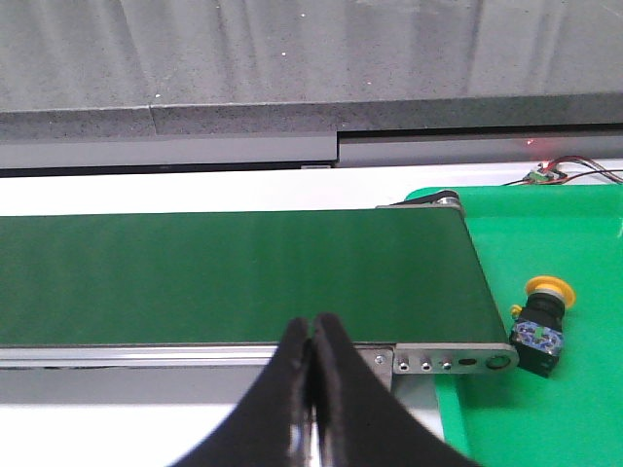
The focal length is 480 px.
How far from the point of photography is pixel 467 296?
1.149ft

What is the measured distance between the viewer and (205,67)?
25.80 inches

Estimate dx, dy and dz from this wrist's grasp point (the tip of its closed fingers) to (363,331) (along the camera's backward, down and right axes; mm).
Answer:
(-213, 43, 35)

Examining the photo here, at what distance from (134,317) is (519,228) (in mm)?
385

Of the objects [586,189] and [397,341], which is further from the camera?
[586,189]

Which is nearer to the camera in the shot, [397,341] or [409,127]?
[397,341]

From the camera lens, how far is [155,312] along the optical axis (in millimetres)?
351

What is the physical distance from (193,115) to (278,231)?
0.230 metres

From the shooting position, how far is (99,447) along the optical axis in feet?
1.140

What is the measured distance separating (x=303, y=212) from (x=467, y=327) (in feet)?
0.575

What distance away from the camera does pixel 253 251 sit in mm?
399

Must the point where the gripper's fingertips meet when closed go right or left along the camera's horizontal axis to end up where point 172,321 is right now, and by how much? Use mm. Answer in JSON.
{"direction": "left", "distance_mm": 100}

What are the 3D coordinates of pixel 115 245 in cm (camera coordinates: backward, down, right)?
(-41.3, 2.0, -16.5)

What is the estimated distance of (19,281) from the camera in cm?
38.4

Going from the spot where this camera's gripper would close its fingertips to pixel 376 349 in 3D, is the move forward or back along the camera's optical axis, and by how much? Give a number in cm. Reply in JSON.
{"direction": "forward", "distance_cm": 20.5}

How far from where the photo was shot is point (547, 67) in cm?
60.6

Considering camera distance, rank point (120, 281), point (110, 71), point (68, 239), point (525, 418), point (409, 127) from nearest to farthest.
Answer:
point (525, 418) < point (120, 281) < point (68, 239) < point (409, 127) < point (110, 71)

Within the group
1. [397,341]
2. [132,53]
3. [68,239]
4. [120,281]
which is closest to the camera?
[397,341]

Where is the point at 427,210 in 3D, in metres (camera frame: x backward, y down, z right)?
(-0.430, -0.010, 0.107)

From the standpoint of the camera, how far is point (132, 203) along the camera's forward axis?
1.878 feet

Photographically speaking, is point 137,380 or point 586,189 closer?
point 137,380

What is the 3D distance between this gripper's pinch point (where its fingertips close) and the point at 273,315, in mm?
232

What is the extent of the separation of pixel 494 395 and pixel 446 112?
0.325 meters

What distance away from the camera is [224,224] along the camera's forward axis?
16.84 inches

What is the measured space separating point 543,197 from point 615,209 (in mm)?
76

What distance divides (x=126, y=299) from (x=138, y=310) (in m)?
0.018

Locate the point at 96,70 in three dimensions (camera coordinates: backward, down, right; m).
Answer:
(-0.659, -0.207, -0.288)
